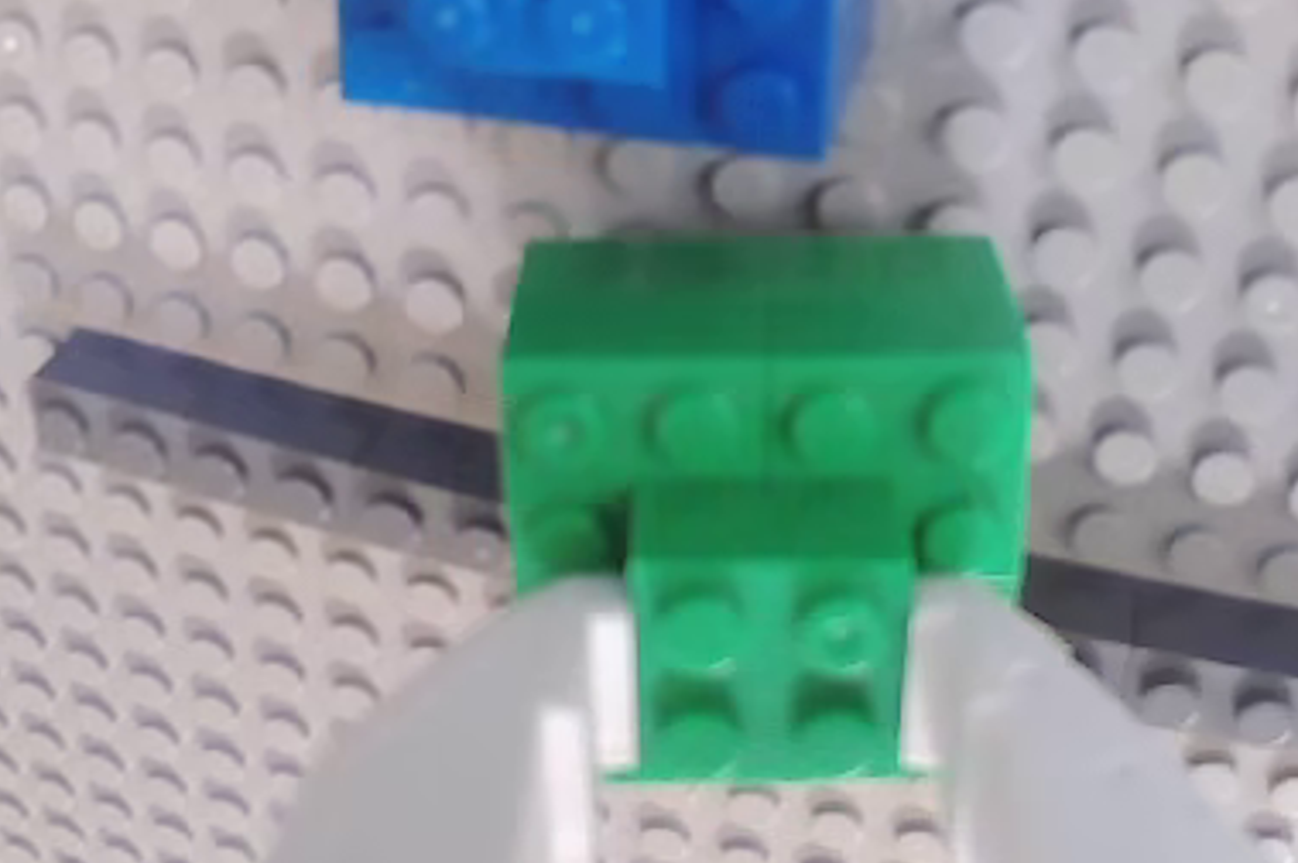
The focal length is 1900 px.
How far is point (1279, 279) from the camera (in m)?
0.134
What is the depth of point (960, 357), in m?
0.115
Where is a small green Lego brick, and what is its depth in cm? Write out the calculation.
Pixel: (775, 594)
Endpoints: (638, 631), (905, 631)
Size in pixels = 905 - 638 = 267 px
Real size ~ 1.6 cm
Distance = focal length * real size / size in pixels = 1900 * 1.6 / 267 = 11.4 cm
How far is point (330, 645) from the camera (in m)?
0.178
